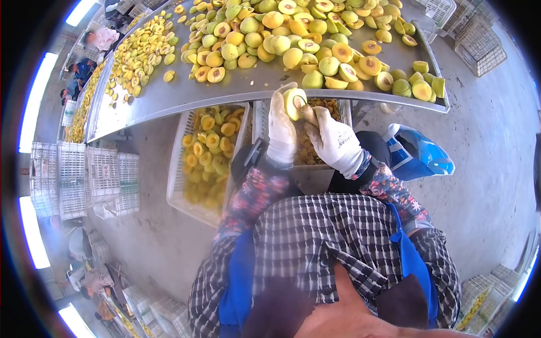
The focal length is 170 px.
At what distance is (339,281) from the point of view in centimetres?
18.4

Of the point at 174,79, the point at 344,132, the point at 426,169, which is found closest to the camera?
the point at 344,132

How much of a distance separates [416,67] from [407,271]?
54.5 centimetres

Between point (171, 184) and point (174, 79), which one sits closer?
point (174, 79)

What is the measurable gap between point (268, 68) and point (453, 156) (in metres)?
1.067

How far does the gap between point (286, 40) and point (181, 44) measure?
0.561 metres

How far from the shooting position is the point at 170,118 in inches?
41.80

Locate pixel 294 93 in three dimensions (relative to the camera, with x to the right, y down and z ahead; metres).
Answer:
(0.015, -0.139, 0.280)

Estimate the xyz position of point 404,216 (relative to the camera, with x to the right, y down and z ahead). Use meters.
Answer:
(0.251, 0.092, 0.293)

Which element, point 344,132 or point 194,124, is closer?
point 344,132

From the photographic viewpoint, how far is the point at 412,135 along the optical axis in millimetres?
586

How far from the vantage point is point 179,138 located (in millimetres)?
675

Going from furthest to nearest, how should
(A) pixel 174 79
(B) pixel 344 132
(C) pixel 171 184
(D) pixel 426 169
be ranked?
(C) pixel 171 184 → (A) pixel 174 79 → (D) pixel 426 169 → (B) pixel 344 132

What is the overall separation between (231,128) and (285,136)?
0.445m

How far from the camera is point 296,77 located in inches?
16.98

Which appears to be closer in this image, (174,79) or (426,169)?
(426,169)

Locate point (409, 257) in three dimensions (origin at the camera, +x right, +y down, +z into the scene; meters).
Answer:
(0.170, 0.117, 0.171)

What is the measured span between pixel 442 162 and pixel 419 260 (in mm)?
583

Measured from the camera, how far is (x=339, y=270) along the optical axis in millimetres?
195

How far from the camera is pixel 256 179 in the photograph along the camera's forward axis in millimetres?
335

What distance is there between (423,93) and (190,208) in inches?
38.30

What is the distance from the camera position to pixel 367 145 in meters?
0.460

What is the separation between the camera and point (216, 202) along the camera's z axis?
755 millimetres
